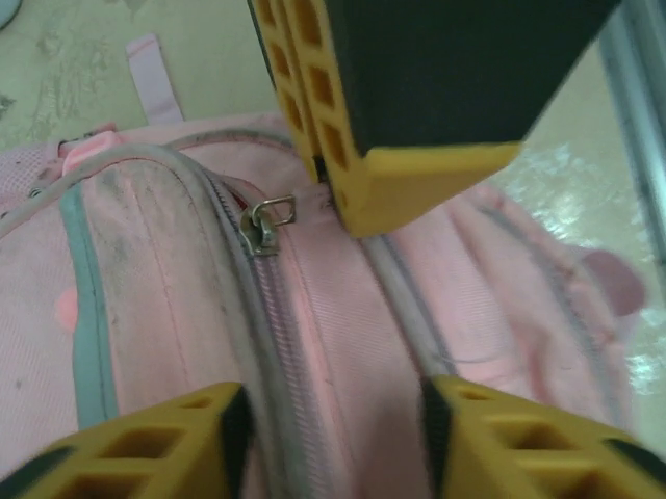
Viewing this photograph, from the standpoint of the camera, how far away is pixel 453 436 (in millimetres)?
68

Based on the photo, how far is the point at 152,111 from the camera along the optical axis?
29.9 cm

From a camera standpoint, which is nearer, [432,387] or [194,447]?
[194,447]

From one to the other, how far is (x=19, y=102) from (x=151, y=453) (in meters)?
0.372

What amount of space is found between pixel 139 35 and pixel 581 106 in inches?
12.77

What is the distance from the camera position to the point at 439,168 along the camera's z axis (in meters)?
0.068

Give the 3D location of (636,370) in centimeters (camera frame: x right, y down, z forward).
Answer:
(15.0, 5.9, 19.7)

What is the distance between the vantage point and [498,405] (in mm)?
74

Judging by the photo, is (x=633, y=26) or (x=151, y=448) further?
(x=633, y=26)

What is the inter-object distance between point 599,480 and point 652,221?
0.716ft

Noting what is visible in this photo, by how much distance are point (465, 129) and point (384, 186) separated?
0.016m

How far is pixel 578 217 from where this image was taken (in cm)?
22.2

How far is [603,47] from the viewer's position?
9.76 inches

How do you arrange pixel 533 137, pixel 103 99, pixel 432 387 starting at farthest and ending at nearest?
pixel 103 99 > pixel 533 137 > pixel 432 387

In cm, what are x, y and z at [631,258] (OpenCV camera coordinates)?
(15.8, 0.5, 21.2)

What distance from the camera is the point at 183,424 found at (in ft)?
0.232

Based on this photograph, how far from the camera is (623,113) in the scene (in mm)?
235
